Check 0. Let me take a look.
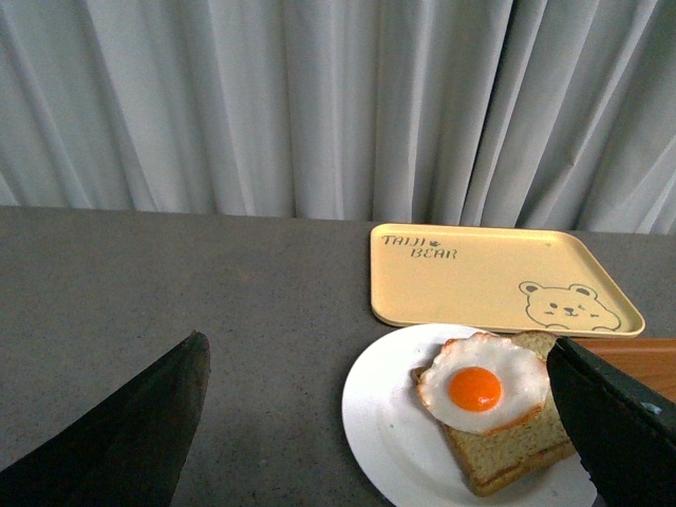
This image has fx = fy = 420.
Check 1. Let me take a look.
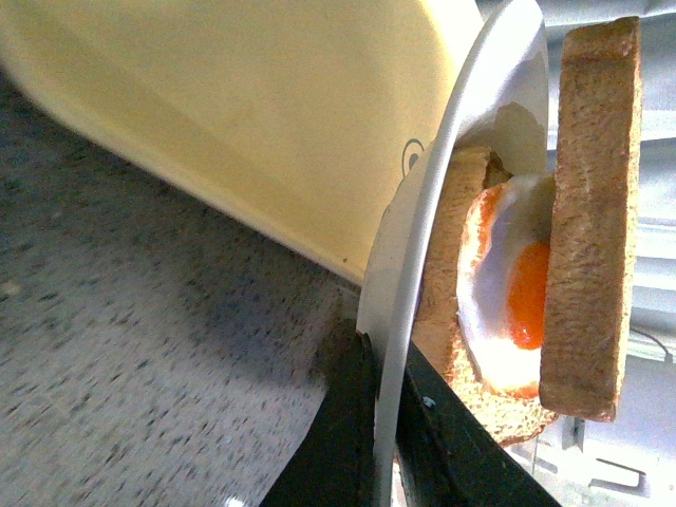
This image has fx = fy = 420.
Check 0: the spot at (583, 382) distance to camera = 9 cm
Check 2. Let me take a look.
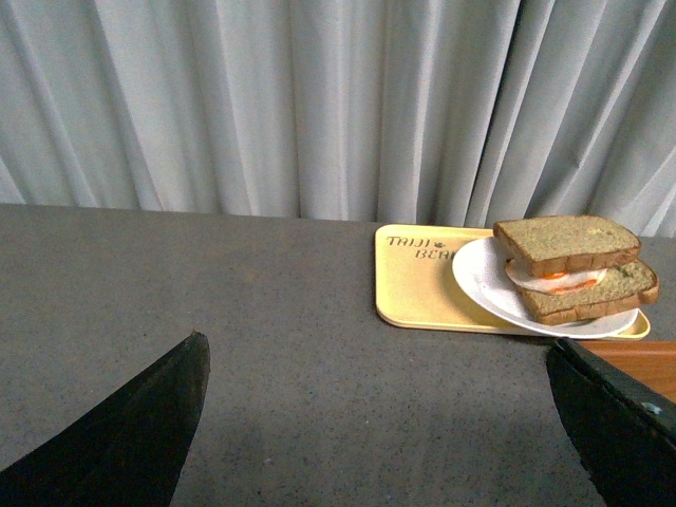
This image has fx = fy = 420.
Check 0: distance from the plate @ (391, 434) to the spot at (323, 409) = 6 cm
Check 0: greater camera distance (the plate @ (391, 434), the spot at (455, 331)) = The spot at (455, 331)
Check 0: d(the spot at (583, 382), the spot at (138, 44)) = 66 cm
